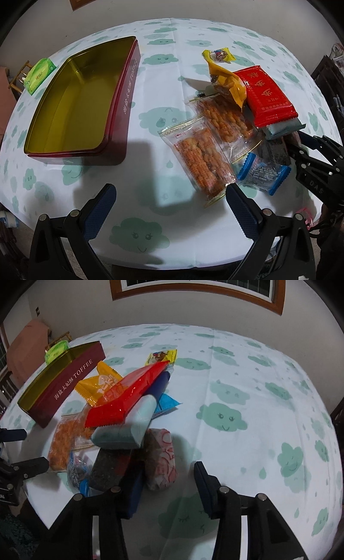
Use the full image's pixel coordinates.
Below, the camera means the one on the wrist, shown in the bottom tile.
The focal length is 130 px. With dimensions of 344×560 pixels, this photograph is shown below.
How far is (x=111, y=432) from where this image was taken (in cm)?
9.1

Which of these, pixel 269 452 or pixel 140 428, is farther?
pixel 269 452

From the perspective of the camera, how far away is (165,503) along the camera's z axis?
4.28 inches

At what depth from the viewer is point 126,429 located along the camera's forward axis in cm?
8.6

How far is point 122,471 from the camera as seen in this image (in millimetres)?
101

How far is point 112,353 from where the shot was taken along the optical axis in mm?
283

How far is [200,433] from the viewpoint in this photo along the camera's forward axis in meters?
0.15

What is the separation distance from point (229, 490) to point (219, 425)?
9.4 cm

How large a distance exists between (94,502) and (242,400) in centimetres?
21.2

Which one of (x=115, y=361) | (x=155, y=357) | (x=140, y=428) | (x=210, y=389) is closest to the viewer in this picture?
(x=140, y=428)

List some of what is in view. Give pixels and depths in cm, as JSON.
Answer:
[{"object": "cloud-print tablecloth", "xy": [247, 409], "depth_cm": 16.4}, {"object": "pale blue pack", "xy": [126, 428], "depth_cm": 8.5}, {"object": "red-and-white patterned pack", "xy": [161, 459], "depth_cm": 10.6}]

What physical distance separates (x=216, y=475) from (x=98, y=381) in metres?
0.16

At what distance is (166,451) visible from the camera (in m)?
0.11

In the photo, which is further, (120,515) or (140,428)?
(140,428)

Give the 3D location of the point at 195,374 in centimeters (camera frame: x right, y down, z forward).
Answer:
(4.5, -9.3, 20.9)

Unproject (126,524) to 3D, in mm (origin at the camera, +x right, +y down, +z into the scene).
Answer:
(-41, 90, 97)

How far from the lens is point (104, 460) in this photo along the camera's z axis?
0.348ft

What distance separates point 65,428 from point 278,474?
0.28 metres
